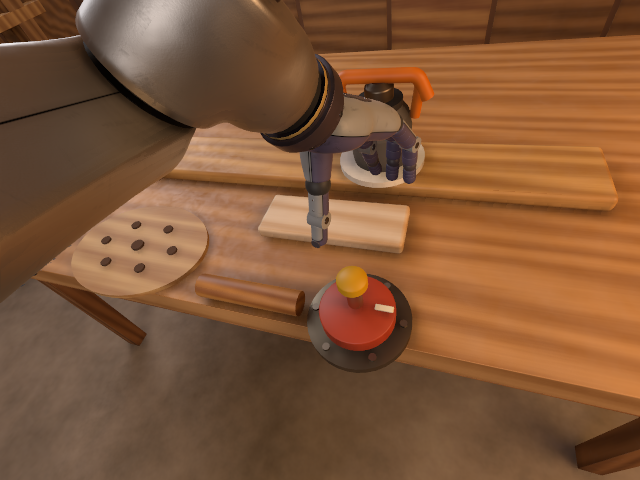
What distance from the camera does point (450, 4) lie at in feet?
5.424

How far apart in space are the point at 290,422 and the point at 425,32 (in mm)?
1964

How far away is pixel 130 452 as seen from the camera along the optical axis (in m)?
1.218

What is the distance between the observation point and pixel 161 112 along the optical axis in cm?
15.9

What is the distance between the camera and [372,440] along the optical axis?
1113 millimetres

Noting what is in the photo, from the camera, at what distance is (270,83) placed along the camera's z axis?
16.7 centimetres

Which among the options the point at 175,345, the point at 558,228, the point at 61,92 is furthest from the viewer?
the point at 175,345

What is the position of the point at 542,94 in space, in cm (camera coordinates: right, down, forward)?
(58.4, -38.2, 87.7)

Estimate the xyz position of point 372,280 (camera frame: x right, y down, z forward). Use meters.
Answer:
(0.085, 0.066, 0.543)

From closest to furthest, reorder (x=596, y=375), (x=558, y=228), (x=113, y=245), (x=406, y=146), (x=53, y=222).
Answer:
1. (x=53, y=222)
2. (x=406, y=146)
3. (x=596, y=375)
4. (x=558, y=228)
5. (x=113, y=245)

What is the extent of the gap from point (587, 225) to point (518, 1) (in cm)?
153.3

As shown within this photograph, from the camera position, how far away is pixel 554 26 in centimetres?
160.2

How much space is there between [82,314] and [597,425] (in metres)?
2.156

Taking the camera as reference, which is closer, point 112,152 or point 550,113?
point 112,152

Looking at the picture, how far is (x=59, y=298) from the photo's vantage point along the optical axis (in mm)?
1771

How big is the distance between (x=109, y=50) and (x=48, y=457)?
171.1cm

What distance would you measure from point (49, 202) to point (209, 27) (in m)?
0.089

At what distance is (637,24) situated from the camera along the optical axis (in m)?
1.511

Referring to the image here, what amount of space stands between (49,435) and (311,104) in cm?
174.6

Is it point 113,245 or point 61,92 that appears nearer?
point 61,92

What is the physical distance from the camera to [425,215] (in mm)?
677

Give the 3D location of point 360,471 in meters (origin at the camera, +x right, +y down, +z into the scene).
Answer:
(0.129, 0.737, 1.064)

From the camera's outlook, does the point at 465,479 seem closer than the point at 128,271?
No
